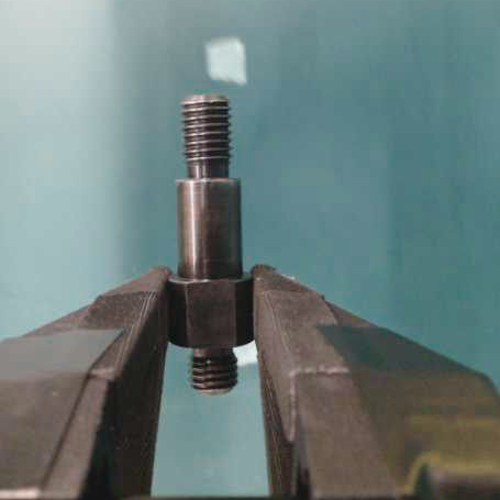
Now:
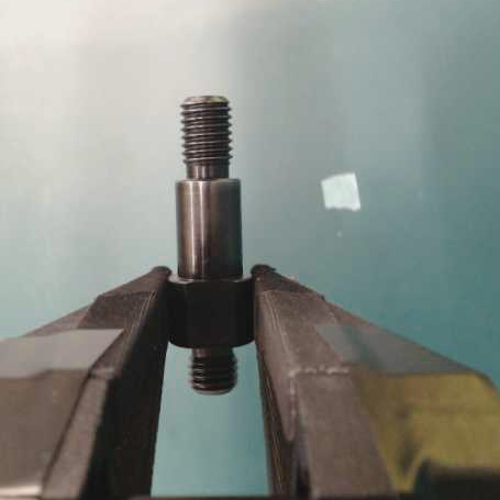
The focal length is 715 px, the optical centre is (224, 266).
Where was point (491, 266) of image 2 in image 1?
[365, 164]
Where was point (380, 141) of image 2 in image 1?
[274, 19]
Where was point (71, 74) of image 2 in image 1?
out of view
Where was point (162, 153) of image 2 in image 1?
[42, 10]
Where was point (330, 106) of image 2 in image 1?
out of view
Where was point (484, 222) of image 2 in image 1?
[364, 118]
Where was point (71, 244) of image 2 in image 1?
out of view
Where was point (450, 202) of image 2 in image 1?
[335, 94]
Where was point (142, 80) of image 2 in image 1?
out of view
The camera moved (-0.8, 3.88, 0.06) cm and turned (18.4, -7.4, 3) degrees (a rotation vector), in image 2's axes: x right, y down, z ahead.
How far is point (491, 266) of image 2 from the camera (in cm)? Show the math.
Same point in image 1: (365, 164)
Lens distortion: small
With the camera's turn undone = (365, 164) rotated by (-18.4, 7.4, -3) degrees = (466, 386)
Parallax in y = 386 - 266 = 120 px
Pixels from centre = 386 - 266 = 120 px
Depth = (focal length · move down - pixels from centre · move ahead) / parallax = (715 · 3.88 - 120 · 0.06) / 120 = (2774.2 - 7.2) / 120 = 2767 / 120 = 23.1 cm
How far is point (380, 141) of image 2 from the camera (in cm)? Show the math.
Same point in image 1: (274, 19)
Lens distortion: small
With the camera's turn undone = (274, 19) rotated by (-18.4, 7.4, -3) degrees = (357, 252)
Parallax in y = 252 - 141 = 111 px
Pixels from centre = 252 - 266 = -14 px
Depth = (focal length · move down - pixels from centre · move ahead) / parallax = (715 · 3.88 - (-14) · 0.06) / 111 = (2774.2 - (-0.84)) / 111 = 2775.04 / 111 = 25.0 cm
